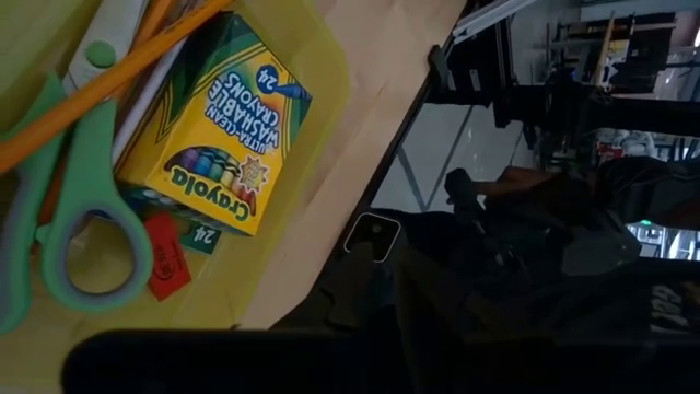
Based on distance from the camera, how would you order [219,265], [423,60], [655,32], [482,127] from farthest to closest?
[655,32], [482,127], [423,60], [219,265]

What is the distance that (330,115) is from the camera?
233mm

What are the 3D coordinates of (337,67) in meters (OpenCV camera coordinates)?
(-0.010, -0.086, 0.228)

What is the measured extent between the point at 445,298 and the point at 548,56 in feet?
14.988

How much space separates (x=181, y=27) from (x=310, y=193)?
0.148 metres

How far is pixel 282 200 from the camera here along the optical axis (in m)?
0.217

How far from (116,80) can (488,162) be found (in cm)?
330.2

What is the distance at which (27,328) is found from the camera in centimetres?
15.0

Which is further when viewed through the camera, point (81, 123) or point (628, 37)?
point (628, 37)

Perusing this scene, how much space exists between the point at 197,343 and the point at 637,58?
15.359 ft

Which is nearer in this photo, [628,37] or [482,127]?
[482,127]

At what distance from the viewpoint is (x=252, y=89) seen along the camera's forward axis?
7.48 inches

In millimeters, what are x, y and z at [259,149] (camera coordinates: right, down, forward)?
(-53, -29, 203)

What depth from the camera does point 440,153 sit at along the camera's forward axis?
90.98 inches

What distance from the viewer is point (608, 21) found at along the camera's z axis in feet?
11.921

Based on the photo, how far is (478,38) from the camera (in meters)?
0.538

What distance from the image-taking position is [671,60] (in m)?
3.425

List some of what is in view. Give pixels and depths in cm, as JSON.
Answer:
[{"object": "crayon box", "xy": [224, 120], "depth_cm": 18.1}, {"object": "small red block", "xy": [166, 255], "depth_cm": 18.5}]
